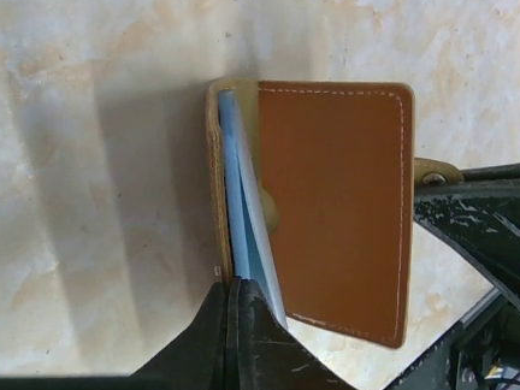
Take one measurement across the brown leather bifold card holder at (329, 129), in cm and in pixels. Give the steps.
True span ≈ 9.7 cm
Edges: (304, 321), (311, 83)
Span in the image = √((311 − 304)² + (321 − 83)²) = 238 px
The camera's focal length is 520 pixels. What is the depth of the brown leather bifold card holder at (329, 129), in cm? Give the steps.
Distance = focal length × true span / span in the image = 520 × 9.7 / 238 = 21.2 cm
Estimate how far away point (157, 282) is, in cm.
20.5
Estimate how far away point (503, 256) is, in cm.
21.4
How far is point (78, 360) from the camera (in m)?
0.19
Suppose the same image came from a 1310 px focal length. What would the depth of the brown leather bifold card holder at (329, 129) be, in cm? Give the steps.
Distance = focal length × true span / span in the image = 1310 × 9.7 / 238 = 53.4 cm
